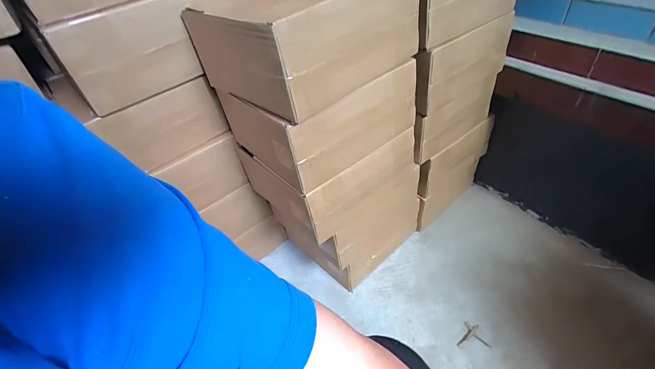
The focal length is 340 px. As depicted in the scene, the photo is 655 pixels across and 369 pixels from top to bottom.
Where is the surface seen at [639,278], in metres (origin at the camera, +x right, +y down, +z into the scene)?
(0.696, 0.209, 0.761)

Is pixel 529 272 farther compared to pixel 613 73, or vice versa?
pixel 529 272

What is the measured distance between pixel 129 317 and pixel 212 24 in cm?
41.3

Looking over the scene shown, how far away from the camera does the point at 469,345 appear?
70.5cm

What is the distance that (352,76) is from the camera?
459 millimetres

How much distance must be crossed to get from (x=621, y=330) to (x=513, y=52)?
0.596 meters

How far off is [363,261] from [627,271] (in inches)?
23.59

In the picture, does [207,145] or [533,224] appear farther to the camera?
[533,224]

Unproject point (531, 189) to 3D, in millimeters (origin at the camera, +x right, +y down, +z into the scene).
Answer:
(517, 14, 866)

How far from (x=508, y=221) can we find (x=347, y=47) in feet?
2.340

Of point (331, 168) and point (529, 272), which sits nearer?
point (331, 168)

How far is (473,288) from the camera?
789 mm

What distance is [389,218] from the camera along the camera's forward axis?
2.457 ft

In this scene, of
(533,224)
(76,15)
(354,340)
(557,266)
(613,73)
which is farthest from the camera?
(533,224)

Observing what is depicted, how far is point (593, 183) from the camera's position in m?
0.730

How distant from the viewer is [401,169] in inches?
25.63

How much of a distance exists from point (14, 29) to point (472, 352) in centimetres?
91.2

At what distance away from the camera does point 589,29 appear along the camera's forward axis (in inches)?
26.09

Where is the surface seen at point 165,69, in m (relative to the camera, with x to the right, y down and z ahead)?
(-0.250, -0.178, 0.528)

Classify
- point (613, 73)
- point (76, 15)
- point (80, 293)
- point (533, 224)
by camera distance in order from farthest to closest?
point (533, 224) → point (613, 73) → point (76, 15) → point (80, 293)

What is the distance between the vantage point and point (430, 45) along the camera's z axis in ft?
1.789

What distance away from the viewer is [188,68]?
55.6 cm

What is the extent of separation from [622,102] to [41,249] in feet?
2.650
